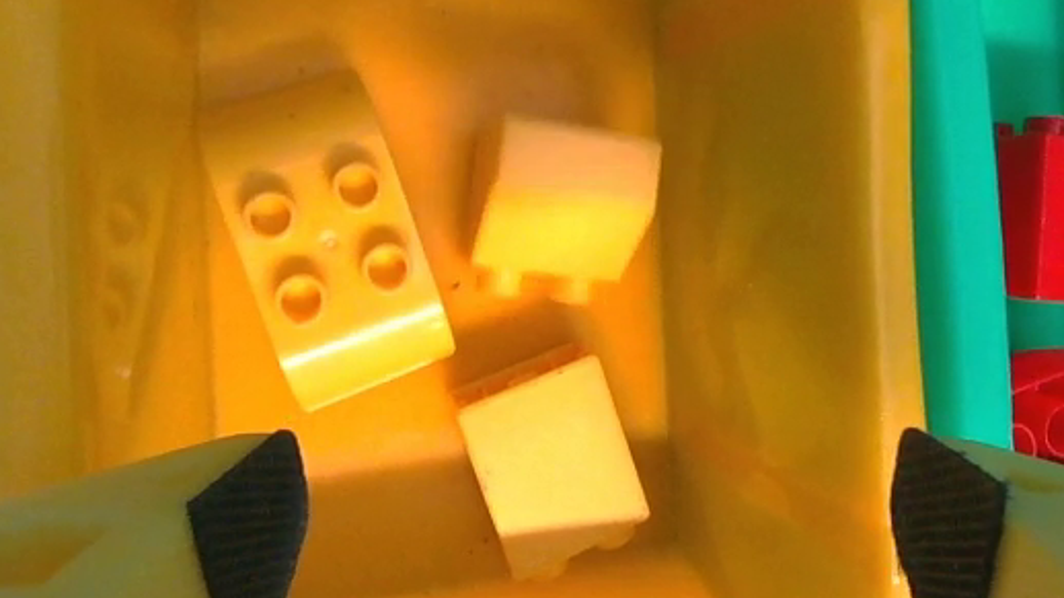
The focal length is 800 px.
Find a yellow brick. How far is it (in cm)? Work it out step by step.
Pixel: (296, 159)
Edges: (274, 93), (377, 383)
Size in pixels = √((377 − 274)² + (383 − 93)²) = 308 px
Real size ≈ 5.9 cm
Distance = focal length × real size / size in pixels = 800 × 5.9 / 308 = 15.3 cm
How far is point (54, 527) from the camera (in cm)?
7.0
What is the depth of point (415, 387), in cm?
17.1
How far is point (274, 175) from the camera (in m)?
0.146
